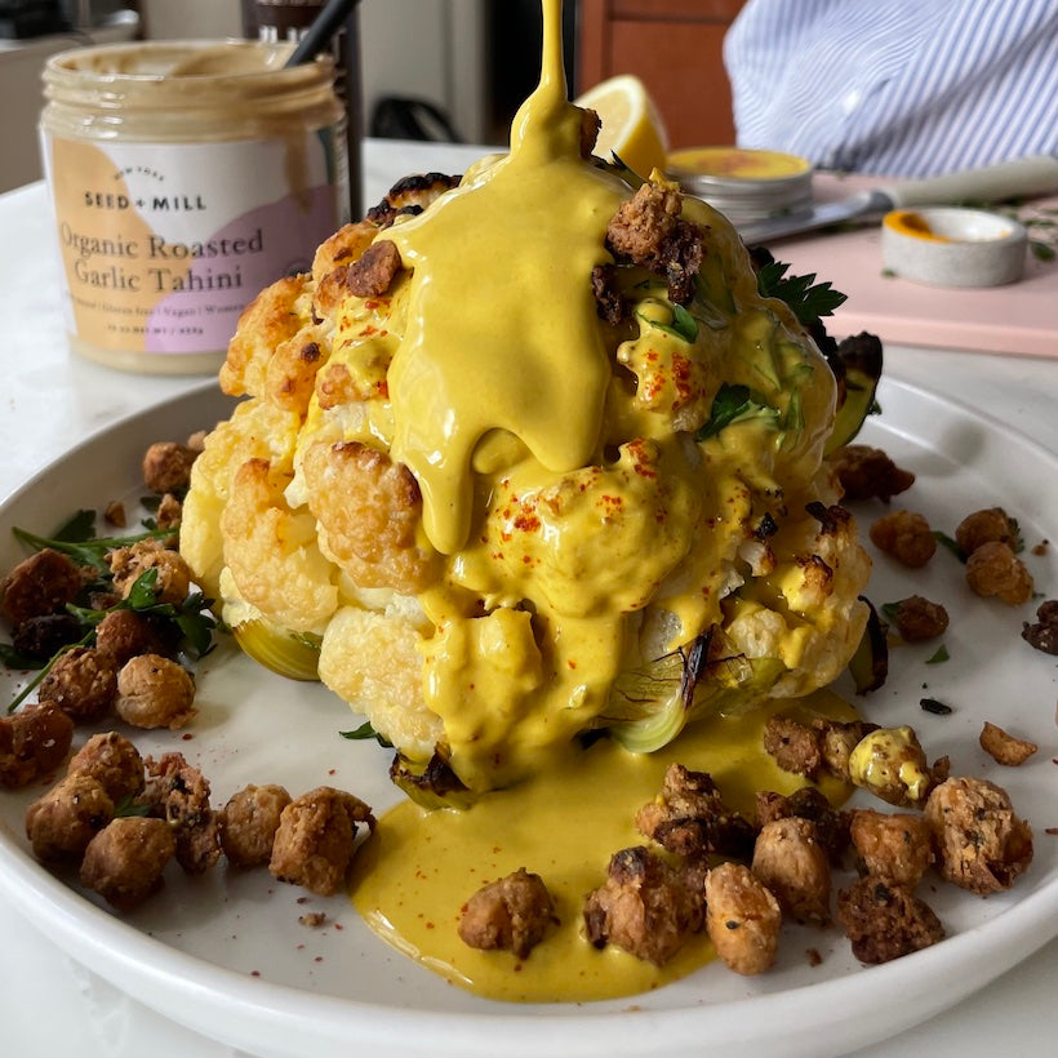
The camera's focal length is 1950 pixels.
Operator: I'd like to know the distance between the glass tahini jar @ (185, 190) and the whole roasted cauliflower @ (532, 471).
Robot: 20.1 cm.
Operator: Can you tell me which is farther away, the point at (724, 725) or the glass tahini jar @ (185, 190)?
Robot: The glass tahini jar @ (185, 190).
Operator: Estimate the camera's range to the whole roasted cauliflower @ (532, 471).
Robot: 38.7 cm.
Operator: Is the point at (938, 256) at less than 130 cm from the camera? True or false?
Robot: True.
